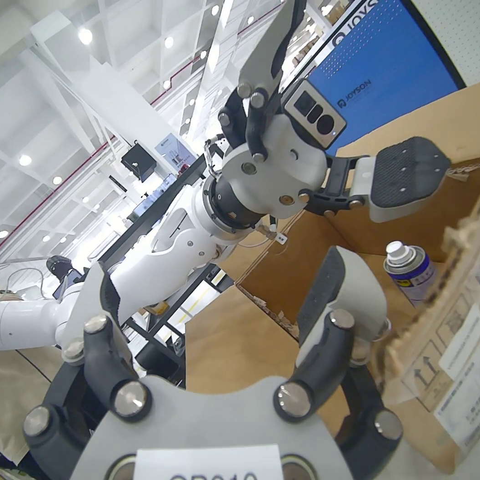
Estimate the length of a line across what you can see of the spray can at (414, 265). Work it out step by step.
True size ≈ 4.6 cm
Endpoints: (394, 282), (428, 255)
Apparent size = √((428 − 394)² + (282 − 255)²) = 43 px
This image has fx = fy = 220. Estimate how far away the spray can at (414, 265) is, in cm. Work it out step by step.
Distance = focal length × true size ÷ apparent size = 220 × 4.6 ÷ 43 = 23.5 cm
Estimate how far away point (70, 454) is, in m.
0.053
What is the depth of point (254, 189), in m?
0.175
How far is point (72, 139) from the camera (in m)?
4.523
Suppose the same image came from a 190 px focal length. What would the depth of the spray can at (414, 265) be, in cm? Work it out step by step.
Distance = focal length × true size ÷ apparent size = 190 × 4.6 ÷ 43 = 20.3 cm
